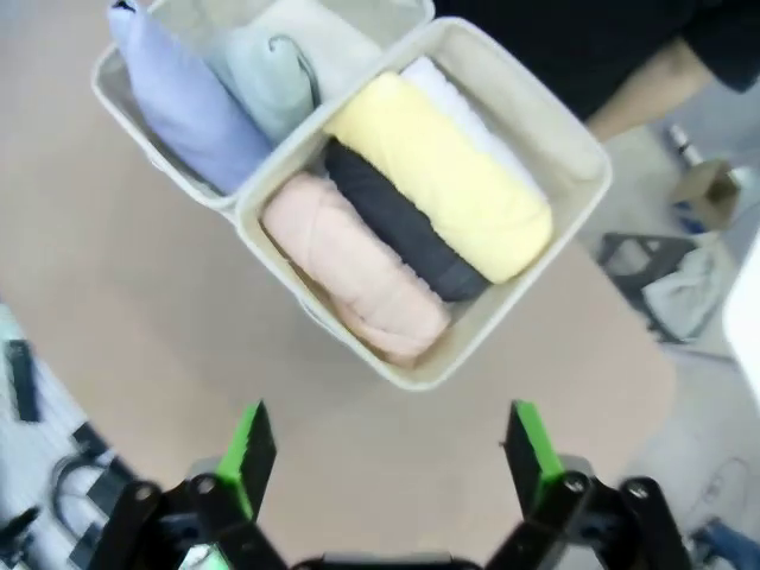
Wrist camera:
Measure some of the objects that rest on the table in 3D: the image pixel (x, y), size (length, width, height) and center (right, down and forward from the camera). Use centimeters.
- white storage box: [574, 171]; [29.0, 22.3, 14.3]; [4.3, -8.1, 40.6] cm

